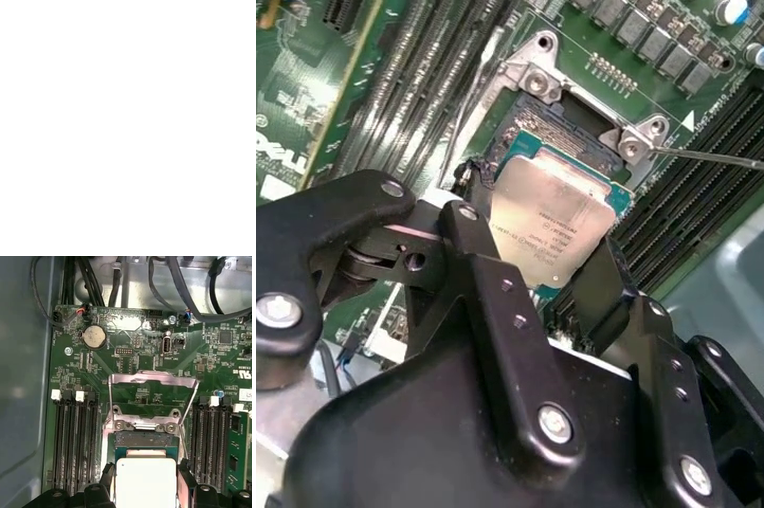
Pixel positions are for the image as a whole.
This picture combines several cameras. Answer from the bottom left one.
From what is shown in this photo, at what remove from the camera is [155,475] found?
0.144m

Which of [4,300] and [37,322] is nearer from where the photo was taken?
[4,300]

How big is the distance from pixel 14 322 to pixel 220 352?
17.1 centimetres

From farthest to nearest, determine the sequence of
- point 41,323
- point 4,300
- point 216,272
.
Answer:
1. point 216,272
2. point 41,323
3. point 4,300

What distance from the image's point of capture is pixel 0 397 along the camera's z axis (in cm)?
12.6

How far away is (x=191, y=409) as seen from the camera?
19.0cm

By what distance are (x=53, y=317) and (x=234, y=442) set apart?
193mm

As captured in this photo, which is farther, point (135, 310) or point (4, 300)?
point (135, 310)

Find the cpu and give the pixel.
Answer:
(145,488)

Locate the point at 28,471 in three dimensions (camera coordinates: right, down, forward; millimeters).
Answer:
(-79, 72, 168)

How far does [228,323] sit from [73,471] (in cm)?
20.0

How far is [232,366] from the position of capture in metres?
0.193

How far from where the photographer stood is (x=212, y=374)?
0.633ft

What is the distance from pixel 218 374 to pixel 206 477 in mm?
96

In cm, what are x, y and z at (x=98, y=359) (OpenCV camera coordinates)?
(-2.6, -2.1, 19.5)

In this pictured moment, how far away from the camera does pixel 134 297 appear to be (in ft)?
0.693

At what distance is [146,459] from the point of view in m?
0.146

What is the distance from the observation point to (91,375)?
195 millimetres
